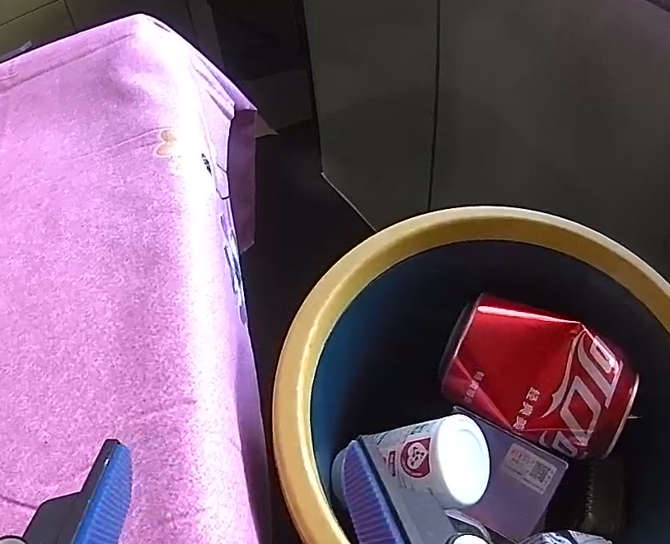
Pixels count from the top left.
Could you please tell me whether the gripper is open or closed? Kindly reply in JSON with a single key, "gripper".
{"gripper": "open"}

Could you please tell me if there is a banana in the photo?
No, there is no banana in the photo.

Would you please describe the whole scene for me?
A pink cloth with a printed design is draped over a surface on the left, and a round bin with a yellow rim and a dark inside stands on the right. The bin holds a dented red can, a white bottle and a few other items. Two blue-padded gripper fingers reach in from the bottom of the view.

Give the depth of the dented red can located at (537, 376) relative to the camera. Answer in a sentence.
The dented red can located at (537, 376) has a depth from the camera of 25.2 cm.

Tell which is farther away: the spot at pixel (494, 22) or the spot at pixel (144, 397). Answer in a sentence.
Comparing how far the spot at pixel (494, 22) and the spot at pixel (144, 397) are from the camera, the farther is the spot at pixel (494, 22).

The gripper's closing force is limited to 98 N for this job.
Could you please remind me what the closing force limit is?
The closing force limit is 98 N.

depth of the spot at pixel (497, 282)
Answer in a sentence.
The spot at pixel (497, 282) has a depth from the camera of 27.9 cm.

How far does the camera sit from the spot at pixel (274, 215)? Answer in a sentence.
The depth at the spot at pixel (274, 215) is 122.9 cm.

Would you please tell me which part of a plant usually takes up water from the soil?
The roots.

